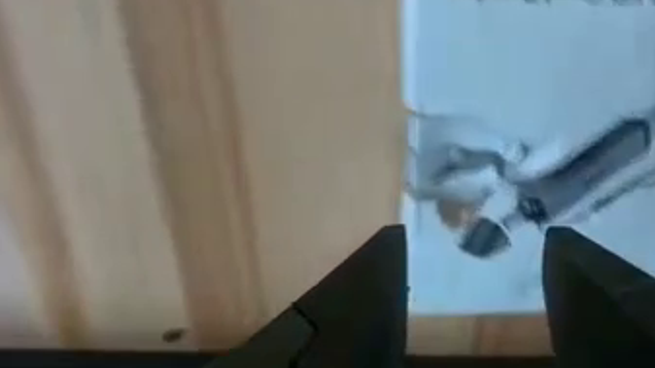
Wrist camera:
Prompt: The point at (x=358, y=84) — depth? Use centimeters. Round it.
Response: Roughly 15 cm from the viewpoint.

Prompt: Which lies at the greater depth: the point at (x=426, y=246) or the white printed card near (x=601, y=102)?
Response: The point at (x=426, y=246), I'd say.

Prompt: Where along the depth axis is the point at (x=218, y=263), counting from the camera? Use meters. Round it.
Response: That's 0.20 m.

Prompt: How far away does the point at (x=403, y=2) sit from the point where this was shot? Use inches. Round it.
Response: It's roughly 5 in from the lens.

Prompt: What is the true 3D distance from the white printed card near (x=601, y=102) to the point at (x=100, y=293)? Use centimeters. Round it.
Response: roughly 16 cm

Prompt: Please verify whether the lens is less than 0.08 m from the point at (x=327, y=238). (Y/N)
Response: N.

